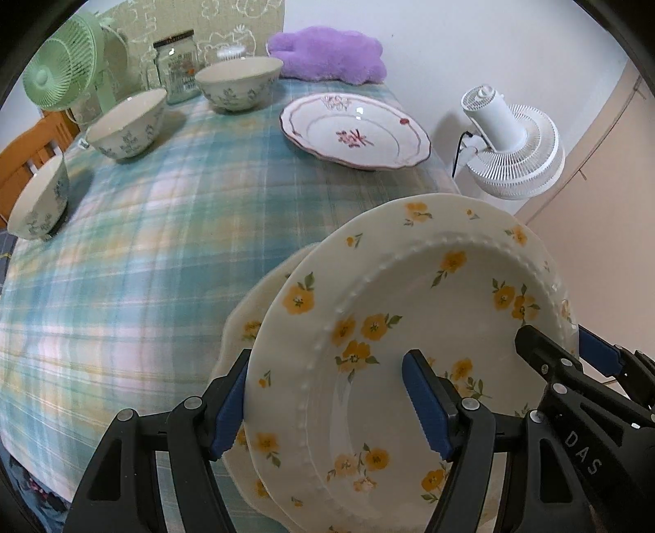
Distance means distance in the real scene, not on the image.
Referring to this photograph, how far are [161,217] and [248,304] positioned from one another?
0.15m

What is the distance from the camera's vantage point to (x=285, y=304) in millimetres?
94

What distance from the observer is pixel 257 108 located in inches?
11.53

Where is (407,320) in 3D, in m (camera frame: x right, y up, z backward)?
(0.038, -0.017, -0.119)

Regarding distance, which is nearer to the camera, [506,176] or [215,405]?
[215,405]

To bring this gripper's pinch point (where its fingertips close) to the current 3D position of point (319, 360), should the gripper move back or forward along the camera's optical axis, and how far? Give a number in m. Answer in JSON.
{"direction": "back", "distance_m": 0.037}

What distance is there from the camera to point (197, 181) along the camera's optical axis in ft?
0.73

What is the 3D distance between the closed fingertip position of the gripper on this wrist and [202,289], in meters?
0.12

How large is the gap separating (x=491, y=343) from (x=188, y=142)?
378 millimetres

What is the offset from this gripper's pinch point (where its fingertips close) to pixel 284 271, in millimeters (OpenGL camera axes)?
(-27, 43, -17)

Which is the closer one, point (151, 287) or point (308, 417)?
point (308, 417)

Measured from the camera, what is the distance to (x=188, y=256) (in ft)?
0.62

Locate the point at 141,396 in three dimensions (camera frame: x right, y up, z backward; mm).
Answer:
(-143, -84, -137)

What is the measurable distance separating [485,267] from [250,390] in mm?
126

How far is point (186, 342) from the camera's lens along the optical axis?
0.16 metres

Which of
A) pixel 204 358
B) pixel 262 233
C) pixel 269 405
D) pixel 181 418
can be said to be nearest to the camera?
pixel 181 418

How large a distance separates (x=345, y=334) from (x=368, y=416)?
47 millimetres

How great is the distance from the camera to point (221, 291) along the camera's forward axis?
0.591ft

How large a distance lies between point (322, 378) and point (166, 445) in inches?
2.66

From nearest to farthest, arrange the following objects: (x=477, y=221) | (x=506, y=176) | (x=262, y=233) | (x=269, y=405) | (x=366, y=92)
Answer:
(x=269, y=405) → (x=477, y=221) → (x=262, y=233) → (x=366, y=92) → (x=506, y=176)

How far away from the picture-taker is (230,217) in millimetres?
208

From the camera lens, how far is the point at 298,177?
0.776 ft

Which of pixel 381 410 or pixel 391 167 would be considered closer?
pixel 381 410

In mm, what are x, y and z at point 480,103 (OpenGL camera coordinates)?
(310, 375, -346)

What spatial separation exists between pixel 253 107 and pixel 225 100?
63 millimetres

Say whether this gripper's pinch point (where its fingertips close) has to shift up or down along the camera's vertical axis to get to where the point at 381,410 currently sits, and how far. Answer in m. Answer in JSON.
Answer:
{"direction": "down", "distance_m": 0.028}

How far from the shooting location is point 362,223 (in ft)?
0.33
